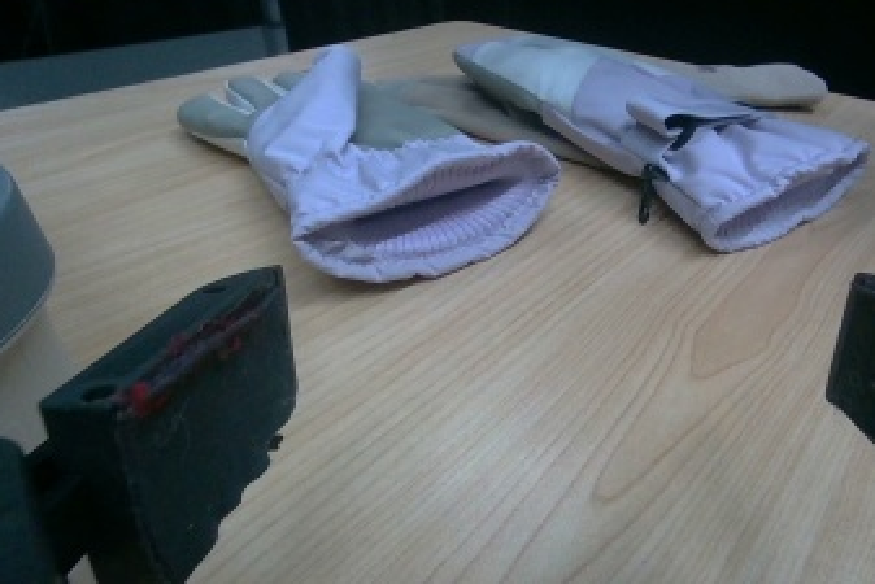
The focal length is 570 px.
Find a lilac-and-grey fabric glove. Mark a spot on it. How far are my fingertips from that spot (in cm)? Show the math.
Where the fingertips would meet: at (557, 310), depth ≈ 11.4 cm
Lilac-and-grey fabric glove: at (749, 170), depth ≈ 24.6 cm
Forward = object depth - fingertip depth = 24.6 - 11.4 = 13.2 cm
Right of the fingertips ≈ 9.5 cm
Down from the fingertips ≈ -5.3 cm
Total distance = √(forward² + right² + down²) = √(13.2² + 9.5² + (-5.3)²) = 17.1 cm
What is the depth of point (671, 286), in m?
0.227
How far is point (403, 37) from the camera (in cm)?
58.3
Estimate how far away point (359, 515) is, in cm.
14.1
